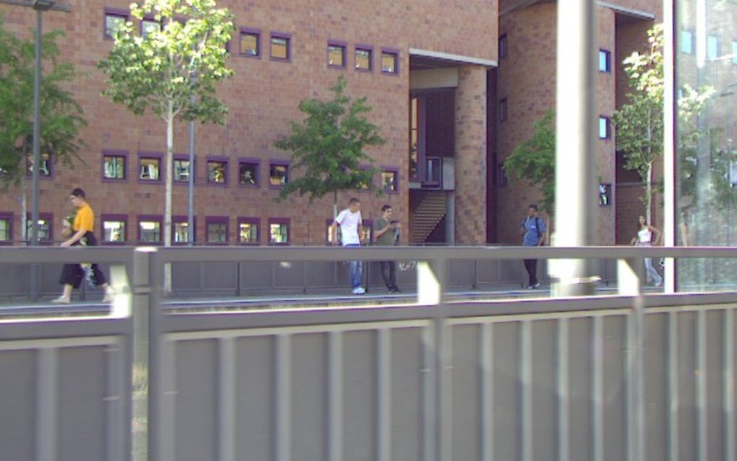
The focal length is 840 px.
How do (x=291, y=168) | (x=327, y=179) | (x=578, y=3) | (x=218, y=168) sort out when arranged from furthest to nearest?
(x=218, y=168) > (x=291, y=168) > (x=327, y=179) > (x=578, y=3)

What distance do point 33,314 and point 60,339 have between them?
1.71 m

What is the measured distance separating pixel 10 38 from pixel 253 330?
15751mm

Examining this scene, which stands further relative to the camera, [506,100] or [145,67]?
[506,100]

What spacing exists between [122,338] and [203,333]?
97cm

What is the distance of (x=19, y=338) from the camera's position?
945 centimetres

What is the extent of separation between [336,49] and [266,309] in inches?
893

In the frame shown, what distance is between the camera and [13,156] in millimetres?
23212

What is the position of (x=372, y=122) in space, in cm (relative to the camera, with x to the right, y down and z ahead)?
(8, -395, 3218)

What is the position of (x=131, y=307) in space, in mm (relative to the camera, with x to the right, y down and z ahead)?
(-3298, 1026, 11430)

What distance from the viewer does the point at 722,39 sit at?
2019 inches

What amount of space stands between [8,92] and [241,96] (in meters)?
9.26

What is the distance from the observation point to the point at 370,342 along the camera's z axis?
9.99 metres

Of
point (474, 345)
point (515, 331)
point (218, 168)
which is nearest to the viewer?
point (474, 345)

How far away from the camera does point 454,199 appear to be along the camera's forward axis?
117ft

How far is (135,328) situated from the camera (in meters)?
10.8

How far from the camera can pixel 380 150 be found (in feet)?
106

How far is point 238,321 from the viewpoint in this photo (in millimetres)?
11752

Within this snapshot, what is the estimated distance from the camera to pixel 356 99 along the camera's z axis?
26.8 metres

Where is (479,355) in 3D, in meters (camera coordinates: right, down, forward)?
(1.16, 1.28, 9.12)

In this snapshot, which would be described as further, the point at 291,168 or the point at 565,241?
the point at 291,168

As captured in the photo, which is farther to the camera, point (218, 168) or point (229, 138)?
point (218, 168)

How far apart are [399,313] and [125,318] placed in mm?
4413
